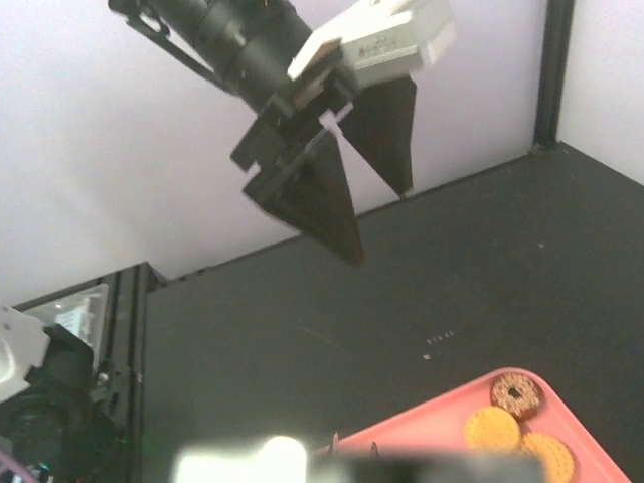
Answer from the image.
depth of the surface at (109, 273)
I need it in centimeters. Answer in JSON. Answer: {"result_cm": 70.7}
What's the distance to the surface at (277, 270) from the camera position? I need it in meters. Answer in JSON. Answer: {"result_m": 0.626}
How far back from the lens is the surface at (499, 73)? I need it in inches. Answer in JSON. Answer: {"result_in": 27.4}
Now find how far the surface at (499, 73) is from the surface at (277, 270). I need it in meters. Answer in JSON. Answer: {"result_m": 0.479}
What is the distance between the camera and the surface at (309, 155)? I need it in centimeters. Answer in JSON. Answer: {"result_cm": 21.9}
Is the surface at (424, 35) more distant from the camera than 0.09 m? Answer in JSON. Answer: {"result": true}
